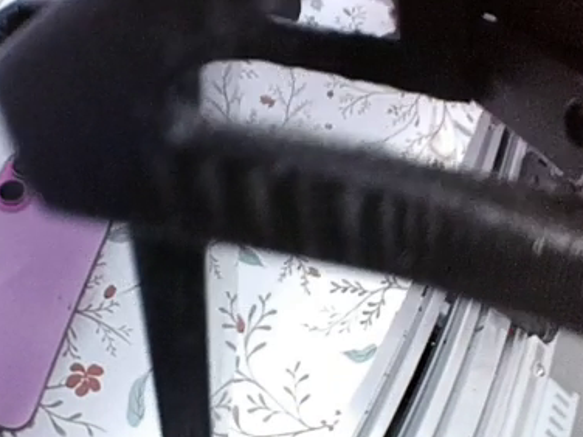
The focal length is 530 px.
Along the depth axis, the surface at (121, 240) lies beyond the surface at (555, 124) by 187 millimeters.
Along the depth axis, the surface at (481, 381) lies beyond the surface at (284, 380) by 54 millimeters.
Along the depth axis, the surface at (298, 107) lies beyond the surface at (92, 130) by 349 millimeters.
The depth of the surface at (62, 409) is 219 millimeters.
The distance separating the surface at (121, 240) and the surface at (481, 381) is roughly 246 millimeters.
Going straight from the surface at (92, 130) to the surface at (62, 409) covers 224 millimeters.
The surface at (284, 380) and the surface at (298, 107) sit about 203 millimeters from each other.
